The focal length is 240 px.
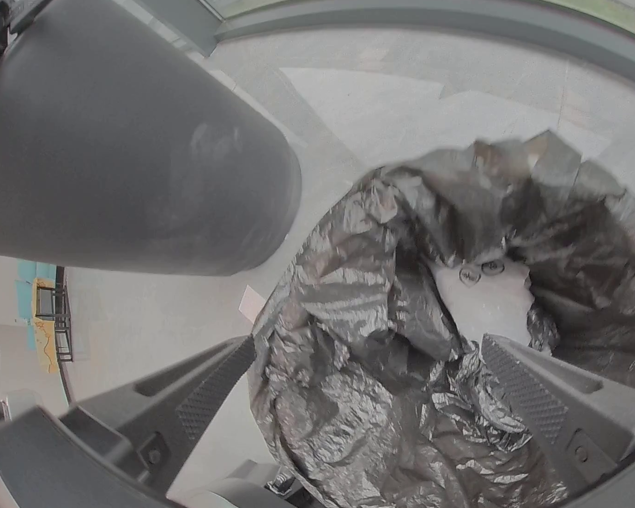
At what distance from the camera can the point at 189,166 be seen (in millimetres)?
224

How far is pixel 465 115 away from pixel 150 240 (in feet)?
1.35

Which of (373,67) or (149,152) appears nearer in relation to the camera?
(149,152)

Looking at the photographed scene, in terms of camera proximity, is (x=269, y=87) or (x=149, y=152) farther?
(x=269, y=87)

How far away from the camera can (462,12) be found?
20.8 centimetres

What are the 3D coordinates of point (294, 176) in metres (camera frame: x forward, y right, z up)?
(0.366, -0.038, 0.120)

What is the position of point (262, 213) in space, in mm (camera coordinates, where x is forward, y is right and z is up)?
(326, -77, 53)

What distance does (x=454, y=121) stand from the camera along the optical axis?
25.4 cm

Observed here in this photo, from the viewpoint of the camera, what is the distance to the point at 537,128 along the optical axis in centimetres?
19.3

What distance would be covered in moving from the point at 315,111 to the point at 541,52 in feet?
1.28

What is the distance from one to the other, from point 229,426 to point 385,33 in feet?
2.81

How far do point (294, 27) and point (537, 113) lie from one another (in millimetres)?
581

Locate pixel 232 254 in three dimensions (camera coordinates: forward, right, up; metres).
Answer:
(0.335, -0.120, -0.002)

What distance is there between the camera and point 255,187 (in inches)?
11.78

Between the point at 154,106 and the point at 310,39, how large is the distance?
434mm

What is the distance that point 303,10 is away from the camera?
39.1cm

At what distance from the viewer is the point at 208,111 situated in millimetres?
225

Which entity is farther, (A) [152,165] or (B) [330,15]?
(B) [330,15]

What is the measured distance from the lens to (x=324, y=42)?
388 millimetres

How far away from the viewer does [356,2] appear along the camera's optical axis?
0.31m

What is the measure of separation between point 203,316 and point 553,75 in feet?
2.52
